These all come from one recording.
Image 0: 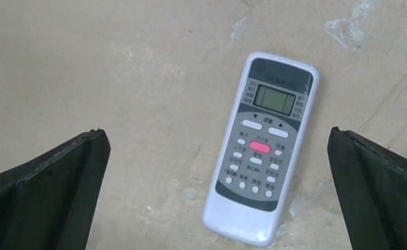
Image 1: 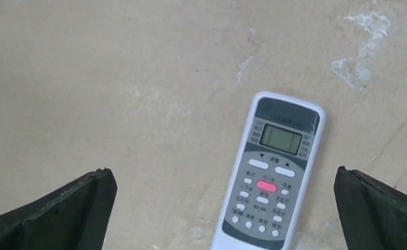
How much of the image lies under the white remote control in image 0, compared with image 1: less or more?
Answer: more
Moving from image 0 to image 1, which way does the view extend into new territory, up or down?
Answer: up
